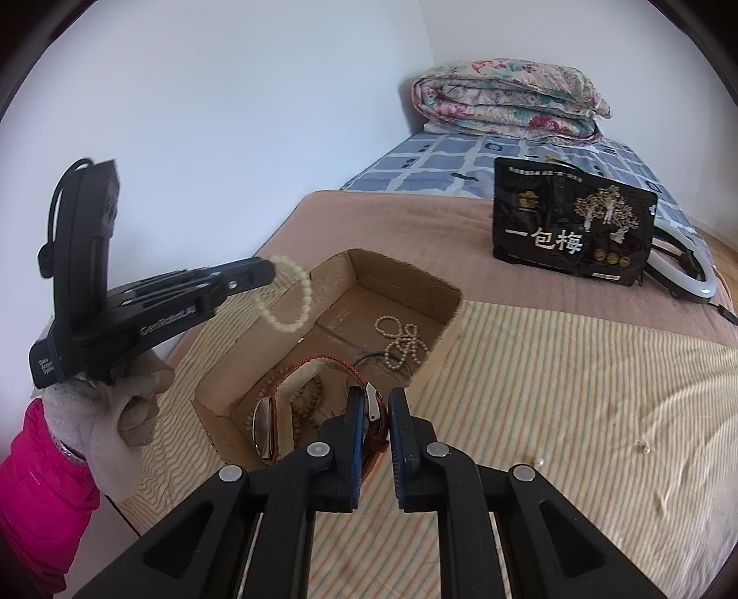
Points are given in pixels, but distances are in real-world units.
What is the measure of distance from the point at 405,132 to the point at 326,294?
0.926 meters

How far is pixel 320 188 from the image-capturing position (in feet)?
2.118

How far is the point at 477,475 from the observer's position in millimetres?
64

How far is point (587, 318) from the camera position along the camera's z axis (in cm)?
26.7

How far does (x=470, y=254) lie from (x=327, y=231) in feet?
0.867

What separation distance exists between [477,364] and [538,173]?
242mm

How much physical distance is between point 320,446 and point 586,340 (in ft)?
1.029

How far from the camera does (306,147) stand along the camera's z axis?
55.9 centimetres

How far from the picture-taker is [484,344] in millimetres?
287

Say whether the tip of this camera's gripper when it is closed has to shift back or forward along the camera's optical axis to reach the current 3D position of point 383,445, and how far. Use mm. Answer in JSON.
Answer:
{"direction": "back", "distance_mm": 24}

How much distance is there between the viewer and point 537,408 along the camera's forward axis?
0.749 ft

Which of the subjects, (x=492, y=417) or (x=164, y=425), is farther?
(x=164, y=425)

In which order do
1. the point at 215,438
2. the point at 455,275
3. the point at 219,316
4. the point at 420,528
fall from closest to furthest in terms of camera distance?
the point at 420,528, the point at 215,438, the point at 455,275, the point at 219,316

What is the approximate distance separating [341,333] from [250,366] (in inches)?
4.43

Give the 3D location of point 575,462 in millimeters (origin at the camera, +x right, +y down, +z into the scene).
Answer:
(184, 128, 182)

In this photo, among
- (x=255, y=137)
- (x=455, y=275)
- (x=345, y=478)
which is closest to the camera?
(x=345, y=478)

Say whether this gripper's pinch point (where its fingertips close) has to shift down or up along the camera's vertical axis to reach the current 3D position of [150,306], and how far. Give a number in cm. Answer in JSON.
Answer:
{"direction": "up", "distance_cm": 4.3}

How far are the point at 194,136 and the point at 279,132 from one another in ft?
0.663

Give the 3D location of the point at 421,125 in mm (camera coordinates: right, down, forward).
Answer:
(226, -861, 1026)

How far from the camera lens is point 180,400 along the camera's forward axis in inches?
12.89

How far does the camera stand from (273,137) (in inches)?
18.76

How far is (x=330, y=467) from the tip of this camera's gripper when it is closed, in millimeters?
58

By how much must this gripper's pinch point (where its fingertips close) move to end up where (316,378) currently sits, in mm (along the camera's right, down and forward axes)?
(-59, 27, 168)

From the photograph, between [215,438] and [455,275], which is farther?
[455,275]

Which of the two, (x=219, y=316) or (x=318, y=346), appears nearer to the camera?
(x=318, y=346)

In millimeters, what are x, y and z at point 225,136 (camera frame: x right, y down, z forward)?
(-264, -334, 385)

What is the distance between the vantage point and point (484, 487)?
0.064 m
